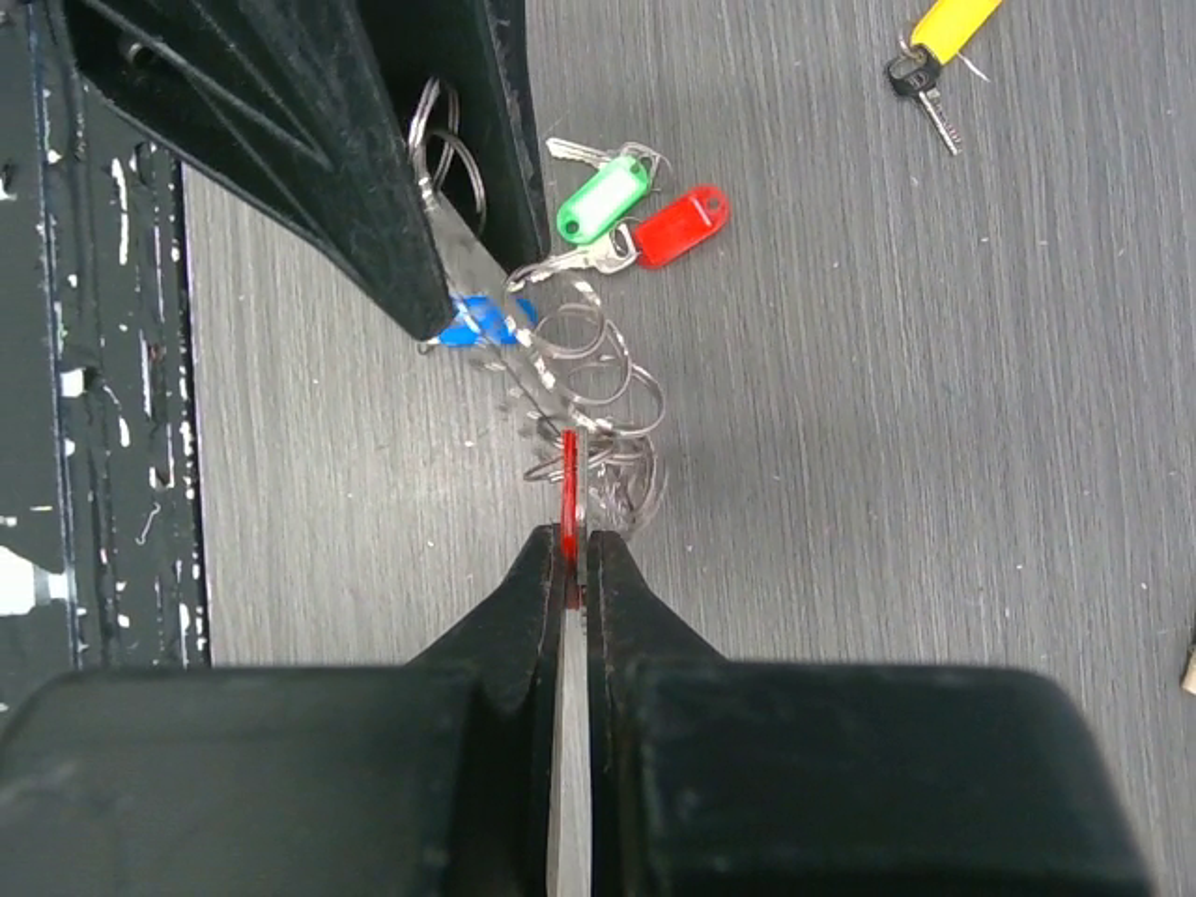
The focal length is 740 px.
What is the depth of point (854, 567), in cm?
33.8
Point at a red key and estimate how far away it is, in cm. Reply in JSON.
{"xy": [686, 223], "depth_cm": 33.1}
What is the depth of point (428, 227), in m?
0.13
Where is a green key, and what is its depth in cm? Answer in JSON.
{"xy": [621, 182], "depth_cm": 33.4}
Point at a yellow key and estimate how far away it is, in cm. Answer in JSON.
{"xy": [953, 32], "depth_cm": 33.1}
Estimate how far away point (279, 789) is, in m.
0.03
